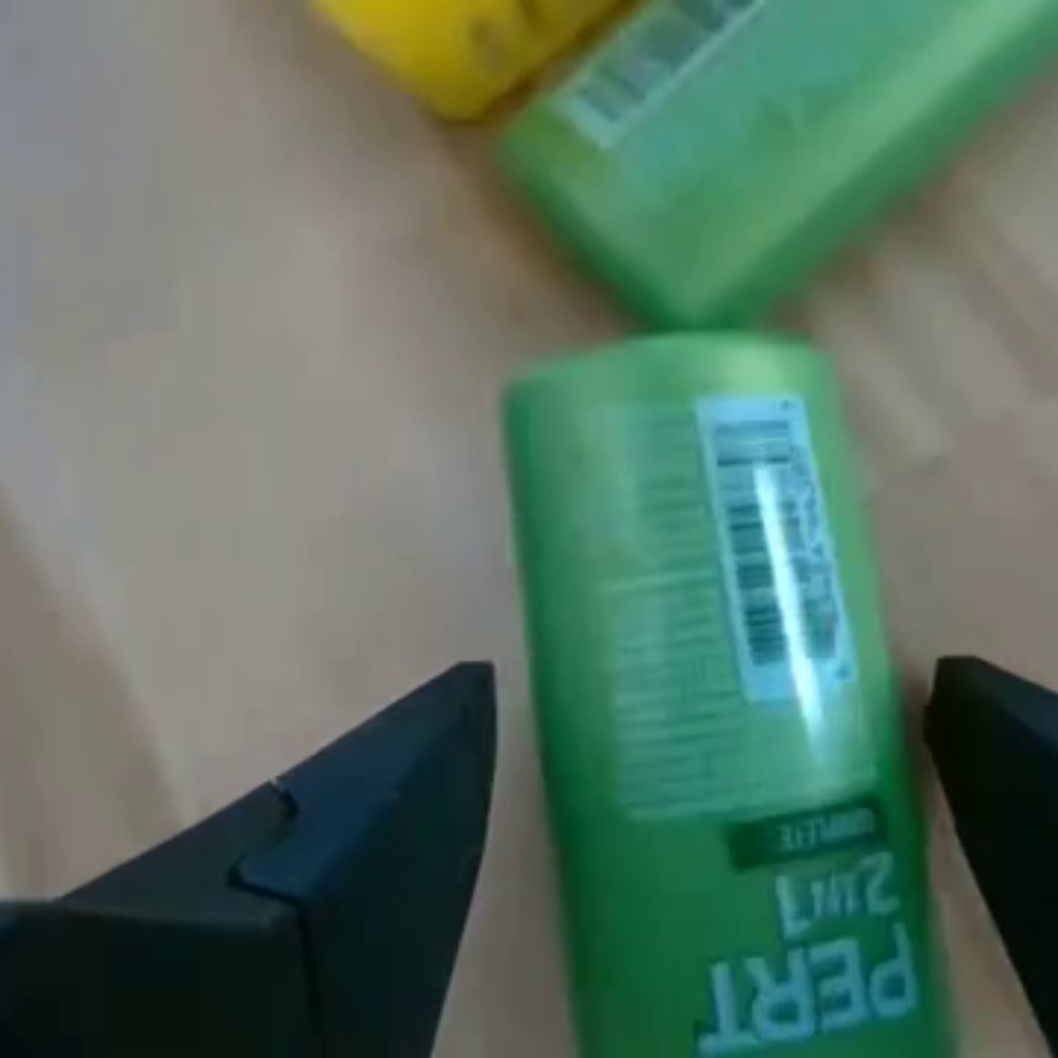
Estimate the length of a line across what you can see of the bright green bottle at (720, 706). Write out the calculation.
Physical span ≈ 3.7 cm
Endpoints: (539, 730), (894, 684)
Span in the image = √((894 - 539)² + (730 - 684)²) = 358 px
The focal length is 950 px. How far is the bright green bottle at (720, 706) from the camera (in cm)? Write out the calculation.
Distance from the camera = focal length × physical span / span in the image = 950 × 3.7 / 358 = 9.8 cm
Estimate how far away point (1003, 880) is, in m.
0.090
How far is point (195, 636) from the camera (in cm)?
13.3
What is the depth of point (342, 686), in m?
0.127
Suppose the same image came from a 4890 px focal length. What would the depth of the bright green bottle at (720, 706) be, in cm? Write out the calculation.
Distance from the camera = focal length × physical span / span in the image = 4890 × 3.7 / 358 = 50.5 cm
